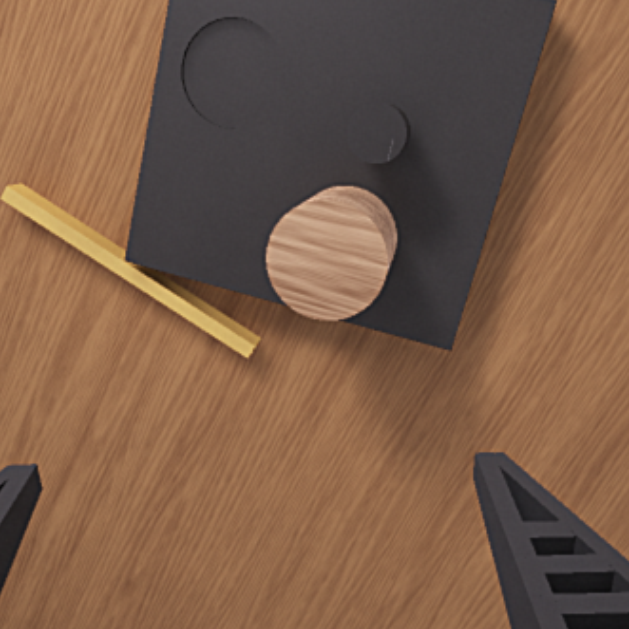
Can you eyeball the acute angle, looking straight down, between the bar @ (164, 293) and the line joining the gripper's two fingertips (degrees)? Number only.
33
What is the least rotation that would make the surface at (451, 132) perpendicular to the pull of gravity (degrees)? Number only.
0
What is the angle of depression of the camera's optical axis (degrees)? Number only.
73
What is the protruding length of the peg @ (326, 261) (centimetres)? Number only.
6.8
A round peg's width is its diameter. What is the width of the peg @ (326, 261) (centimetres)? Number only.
5.4
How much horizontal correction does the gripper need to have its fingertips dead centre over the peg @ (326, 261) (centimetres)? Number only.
2.3
